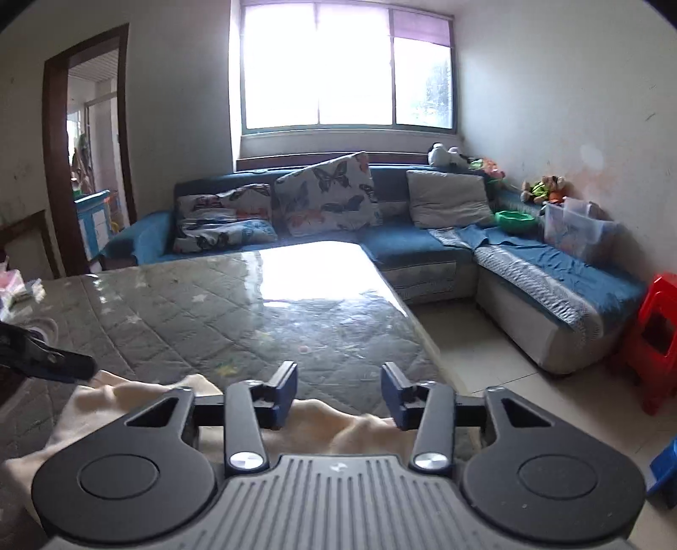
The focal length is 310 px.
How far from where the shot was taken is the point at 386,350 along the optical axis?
30.4 cm

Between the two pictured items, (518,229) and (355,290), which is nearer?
(355,290)

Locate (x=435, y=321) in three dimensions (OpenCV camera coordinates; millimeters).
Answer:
(511, 150, 1616)

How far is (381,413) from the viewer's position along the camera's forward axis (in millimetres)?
231

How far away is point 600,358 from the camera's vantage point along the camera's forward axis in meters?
1.081

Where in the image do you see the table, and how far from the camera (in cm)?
[254,313], 37.5 cm

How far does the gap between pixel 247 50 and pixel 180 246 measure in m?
2.012

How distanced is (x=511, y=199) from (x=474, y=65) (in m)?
1.424

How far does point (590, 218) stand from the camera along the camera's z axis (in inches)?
47.50

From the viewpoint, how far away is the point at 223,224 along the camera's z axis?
1730 millimetres

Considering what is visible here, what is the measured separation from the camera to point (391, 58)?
2366mm

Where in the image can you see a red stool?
(656, 339)

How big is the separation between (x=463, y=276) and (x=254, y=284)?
1.411 m

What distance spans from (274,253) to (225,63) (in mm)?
1947

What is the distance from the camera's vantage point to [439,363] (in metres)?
0.282

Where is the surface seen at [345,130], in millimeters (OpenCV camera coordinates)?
(57, -1441, 2534)

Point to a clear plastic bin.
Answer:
[576, 229]

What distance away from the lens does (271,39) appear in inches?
83.48

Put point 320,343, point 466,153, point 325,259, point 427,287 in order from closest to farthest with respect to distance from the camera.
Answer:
point 320,343 → point 325,259 → point 427,287 → point 466,153

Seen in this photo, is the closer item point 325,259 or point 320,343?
point 320,343

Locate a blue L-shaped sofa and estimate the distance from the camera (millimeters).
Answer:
(423, 246), 1613 millimeters

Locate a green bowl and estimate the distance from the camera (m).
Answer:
(514,220), 1.675 m
